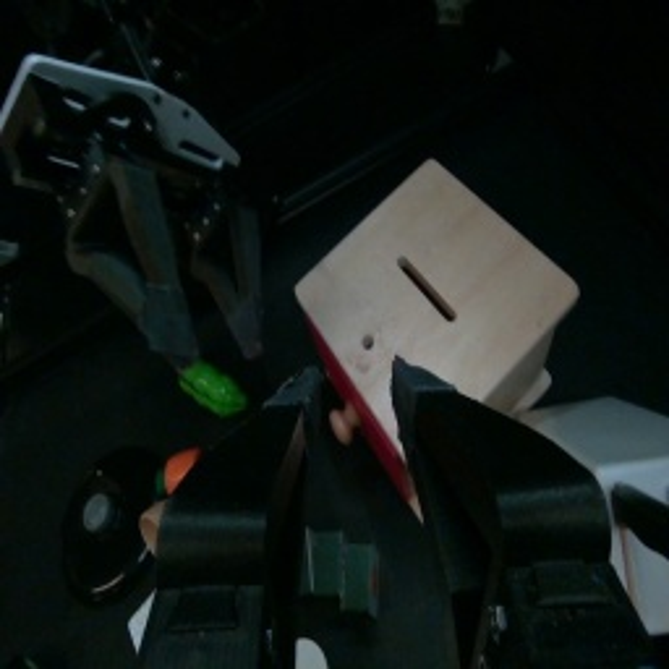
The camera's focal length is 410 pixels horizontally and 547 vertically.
Operator: Pick the farther one: the spot at pixel (419, 461) or the spot at pixel (510, 466).
Robot: spot at pixel (419, 461)
Operator: What depth does the camera see the spot at pixel (602, 581) at, in centimeters? Just the number.
Robot: 7.2
Operator: How far from the camera would you say the spot at pixel (254, 644) is, in centimeters? Just the number.
Robot: 6.5
